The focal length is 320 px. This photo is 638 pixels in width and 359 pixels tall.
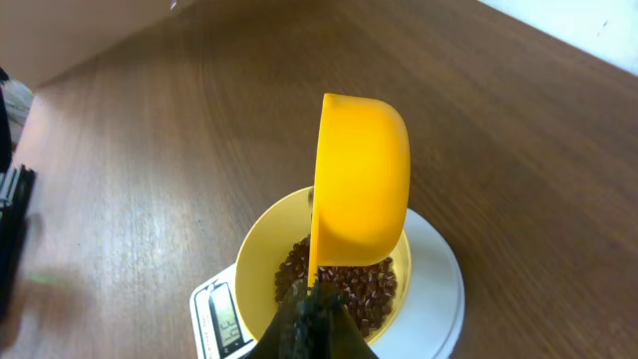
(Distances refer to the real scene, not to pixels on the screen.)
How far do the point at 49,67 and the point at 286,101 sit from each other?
0.69m

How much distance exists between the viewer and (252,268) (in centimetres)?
23.6

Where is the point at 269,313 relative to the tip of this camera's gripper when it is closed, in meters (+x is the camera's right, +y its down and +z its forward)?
(-0.033, 0.060, 0.134)

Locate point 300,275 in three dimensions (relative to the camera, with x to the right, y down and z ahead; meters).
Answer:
(-0.012, 0.074, 0.249)

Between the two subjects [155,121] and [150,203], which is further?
[155,121]

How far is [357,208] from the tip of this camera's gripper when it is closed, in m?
0.03

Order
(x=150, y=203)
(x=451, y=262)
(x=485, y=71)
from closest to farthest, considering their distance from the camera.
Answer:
(x=451, y=262) < (x=485, y=71) < (x=150, y=203)

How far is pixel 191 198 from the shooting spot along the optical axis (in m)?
0.40

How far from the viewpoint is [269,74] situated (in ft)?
1.65

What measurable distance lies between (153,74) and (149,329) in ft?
1.61

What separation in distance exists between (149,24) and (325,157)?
86.8cm

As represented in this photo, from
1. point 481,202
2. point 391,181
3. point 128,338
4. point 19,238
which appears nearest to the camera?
point 391,181

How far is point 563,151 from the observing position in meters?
0.29

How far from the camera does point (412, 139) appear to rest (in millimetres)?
349

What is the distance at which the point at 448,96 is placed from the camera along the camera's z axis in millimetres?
368

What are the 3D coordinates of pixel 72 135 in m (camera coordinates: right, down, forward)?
(-0.443, -0.080, 0.582)

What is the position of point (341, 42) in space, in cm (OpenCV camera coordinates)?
(3.9, -20.9, 49.4)

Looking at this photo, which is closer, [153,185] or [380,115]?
[380,115]

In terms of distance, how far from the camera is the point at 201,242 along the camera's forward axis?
1.160 ft

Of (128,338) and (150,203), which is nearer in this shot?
(128,338)

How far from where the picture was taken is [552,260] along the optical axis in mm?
244

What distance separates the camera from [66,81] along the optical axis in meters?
0.73

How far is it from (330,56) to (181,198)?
0.29 m

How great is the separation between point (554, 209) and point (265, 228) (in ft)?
0.77

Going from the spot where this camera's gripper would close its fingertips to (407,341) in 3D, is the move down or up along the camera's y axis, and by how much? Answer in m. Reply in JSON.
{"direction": "down", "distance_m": 0.071}

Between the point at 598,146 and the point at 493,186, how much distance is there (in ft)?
0.32

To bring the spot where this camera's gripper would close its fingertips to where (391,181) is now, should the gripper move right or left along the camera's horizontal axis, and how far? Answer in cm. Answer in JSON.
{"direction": "right", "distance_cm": 2.2}
